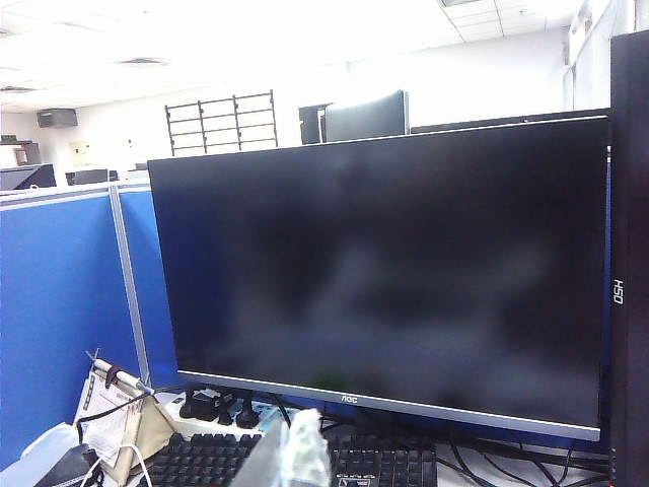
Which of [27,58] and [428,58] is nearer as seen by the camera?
[27,58]

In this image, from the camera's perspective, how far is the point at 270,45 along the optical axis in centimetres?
581.1

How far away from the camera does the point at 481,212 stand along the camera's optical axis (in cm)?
53.8

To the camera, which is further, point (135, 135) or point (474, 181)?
point (135, 135)

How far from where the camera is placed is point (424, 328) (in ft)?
1.95

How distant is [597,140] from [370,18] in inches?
215.36

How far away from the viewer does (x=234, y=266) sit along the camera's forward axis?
0.69 m

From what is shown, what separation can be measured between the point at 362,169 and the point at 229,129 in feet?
19.23

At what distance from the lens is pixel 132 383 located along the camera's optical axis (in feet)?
2.42

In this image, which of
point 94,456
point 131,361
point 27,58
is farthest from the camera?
point 27,58

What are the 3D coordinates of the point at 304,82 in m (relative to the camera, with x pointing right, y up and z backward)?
(-0.340, 2.117, -6.137)

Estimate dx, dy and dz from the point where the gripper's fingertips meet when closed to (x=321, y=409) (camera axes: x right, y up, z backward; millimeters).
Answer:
(-6, -268, -747)

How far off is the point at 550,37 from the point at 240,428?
6.35m

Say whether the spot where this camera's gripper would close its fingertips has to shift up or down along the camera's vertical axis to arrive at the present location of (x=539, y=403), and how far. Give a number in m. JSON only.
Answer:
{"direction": "down", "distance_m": 0.156}

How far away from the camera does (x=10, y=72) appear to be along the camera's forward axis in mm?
5402

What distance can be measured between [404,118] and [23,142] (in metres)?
6.78

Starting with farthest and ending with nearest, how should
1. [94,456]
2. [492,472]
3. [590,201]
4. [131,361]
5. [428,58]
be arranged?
[428,58], [131,361], [94,456], [492,472], [590,201]

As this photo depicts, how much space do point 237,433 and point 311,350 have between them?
0.783ft

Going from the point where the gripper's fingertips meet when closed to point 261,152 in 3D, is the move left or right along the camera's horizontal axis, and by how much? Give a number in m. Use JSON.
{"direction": "left", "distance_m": 0.086}

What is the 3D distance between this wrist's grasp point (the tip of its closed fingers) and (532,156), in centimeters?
48.8

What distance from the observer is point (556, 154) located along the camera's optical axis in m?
0.50

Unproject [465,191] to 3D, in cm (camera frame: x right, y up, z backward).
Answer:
(15.9, 5.9, -54.0)

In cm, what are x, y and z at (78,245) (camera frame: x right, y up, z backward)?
(-47.1, -0.5, -86.8)

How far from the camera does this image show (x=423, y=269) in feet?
1.90

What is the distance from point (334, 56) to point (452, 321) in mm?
6069

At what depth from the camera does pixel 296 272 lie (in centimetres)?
65.0

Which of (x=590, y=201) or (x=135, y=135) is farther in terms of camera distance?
(x=135, y=135)
